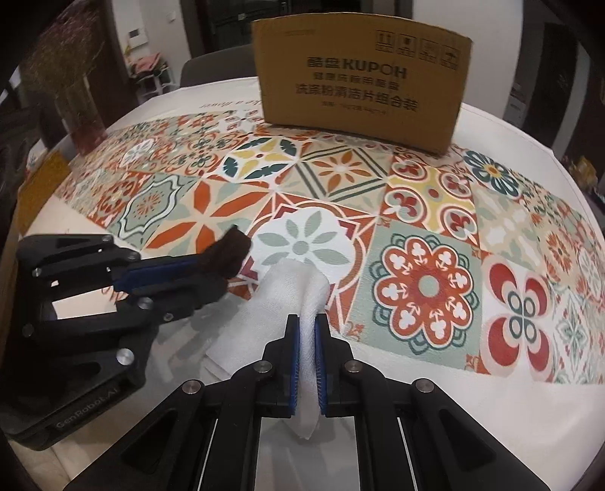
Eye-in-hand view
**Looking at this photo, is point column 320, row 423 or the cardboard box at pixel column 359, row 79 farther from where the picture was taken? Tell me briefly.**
The cardboard box at pixel column 359, row 79.

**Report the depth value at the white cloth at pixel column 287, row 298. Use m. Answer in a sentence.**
It's about 0.136 m away.

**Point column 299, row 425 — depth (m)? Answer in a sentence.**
I'd estimate 0.098 m.

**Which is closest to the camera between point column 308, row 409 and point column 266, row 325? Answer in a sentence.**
That's point column 308, row 409.

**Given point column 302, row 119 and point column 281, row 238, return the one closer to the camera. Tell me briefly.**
Looks like point column 281, row 238.

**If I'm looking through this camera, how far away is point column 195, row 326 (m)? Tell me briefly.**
0.133 m.

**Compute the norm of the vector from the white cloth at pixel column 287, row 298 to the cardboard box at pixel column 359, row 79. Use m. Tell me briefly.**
Somewhere around 0.222 m.

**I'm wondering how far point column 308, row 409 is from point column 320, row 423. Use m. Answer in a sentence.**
It's about 0.011 m.

